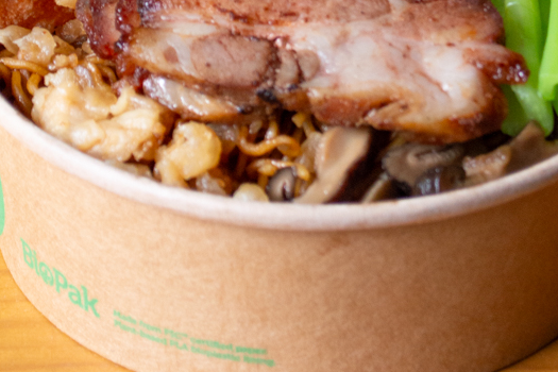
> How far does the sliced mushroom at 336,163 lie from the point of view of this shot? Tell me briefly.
Somewhere near 35.4 cm.
